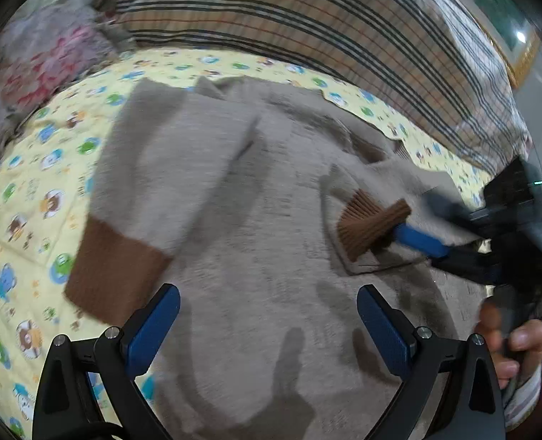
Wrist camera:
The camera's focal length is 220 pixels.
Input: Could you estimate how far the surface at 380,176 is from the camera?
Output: 23.1 centimetres
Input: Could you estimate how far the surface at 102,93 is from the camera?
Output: 19.3 centimetres
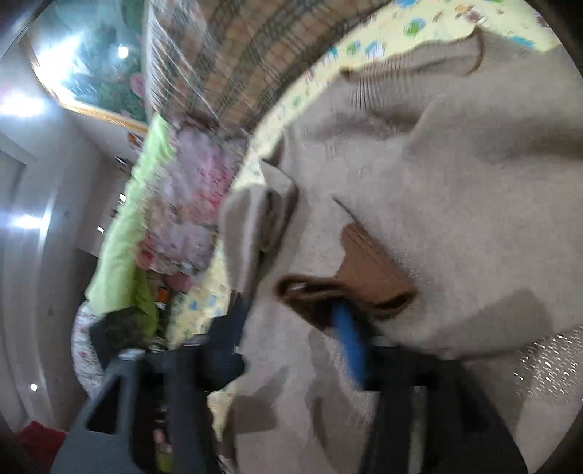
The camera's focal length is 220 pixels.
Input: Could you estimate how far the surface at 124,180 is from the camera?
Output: 219.1 centimetres
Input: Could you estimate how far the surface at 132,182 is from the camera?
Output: 58.7 centimetres
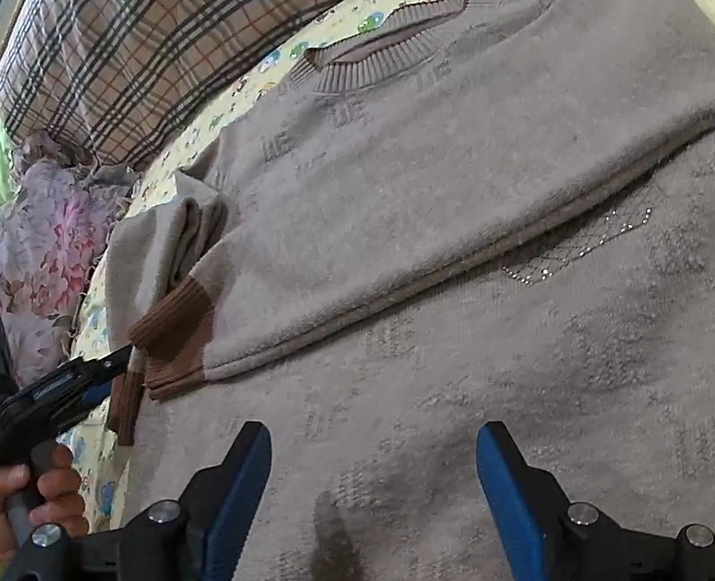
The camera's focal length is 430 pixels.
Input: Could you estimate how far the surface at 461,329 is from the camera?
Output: 16.5 centimetres
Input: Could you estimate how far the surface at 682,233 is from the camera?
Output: 11.8 centimetres
